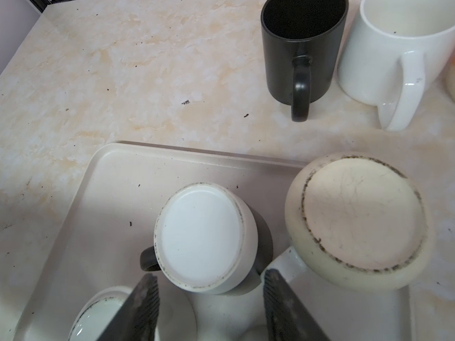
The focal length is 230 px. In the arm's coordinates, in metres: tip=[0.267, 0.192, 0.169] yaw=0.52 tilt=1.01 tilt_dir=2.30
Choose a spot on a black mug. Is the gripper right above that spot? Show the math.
Black mug: at (304, 11)
Where the gripper would land: (240, 284)
Error right in the image ≈ 0.091 m
Error up in the image ≈ 0.252 m
Image right, in the arm's axes = (cos(yaw), sin(yaw)) = (cos(0.52), sin(0.52)) = (0.868, 0.497)
Image up, in the arm's axes = (-sin(yaw), cos(yaw)) = (-0.497, 0.868)
Move = error right × image right + error up × image up = 0.091 × (0.868, 0.497) + 0.252 × (-0.497, 0.868) = (-0.046, 0.264) m
New position = tip + move = (0.267, 0.192) + (-0.046, 0.264) = (0.221, 0.456) m
Length of the move = √((-0.046)² + 0.264²) = 0.268 m
Lined up (within 0.02 m)? 0.268 ≥ 0.02, so no
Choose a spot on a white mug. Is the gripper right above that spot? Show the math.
White mug: at (416, 9)
Where the gripper would land: (240, 284)
Error right in the image ≈ 0.195 m
Error up in the image ≈ 0.228 m
Image right, in the arm's axes = (cos(yaw), sin(yaw)) = (cos(0.52), sin(0.52)) = (0.868, 0.497)
Image up, in the arm's axes = (-sin(yaw), cos(yaw)) = (-0.497, 0.868)
Move = error right × image right + error up × image up = 0.195 × (0.868, 0.497) + 0.228 × (-0.497, 0.868) = (0.056, 0.295) m
New position = tip + move = (0.267, 0.192) + (0.056, 0.295) = (0.323, 0.487) m
Length of the move = √(0.056² + 0.295²) = 0.300 m
Lined up (within 0.02 m)? 0.300 ≥ 0.02, so no
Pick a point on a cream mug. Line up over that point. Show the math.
Cream mug: at (356, 215)
Where the gripper would land: (240, 284)
Error right in the image ≈ 0.077 m
Error up in the image ≈ 0.033 m
Image right, in the arm's axes = (cos(yaw), sin(yaw)) = (cos(0.52), sin(0.52)) = (0.868, 0.497)
Image up, in the arm's axes = (-sin(yaw), cos(yaw)) = (-0.497, 0.868)
Move = error right × image right + error up × image up = 0.077 × (0.868, 0.497) + 0.033 × (-0.497, 0.868) = (0.050, 0.067) m
New position = tip + move = (0.267, 0.192) + (0.050, 0.067) = (0.317, 0.259) m
Length of the move = √(0.050² + 0.067²) = 0.084 m
Lined up already (within 0.02 m)? 0.084 ≥ 0.02, so no
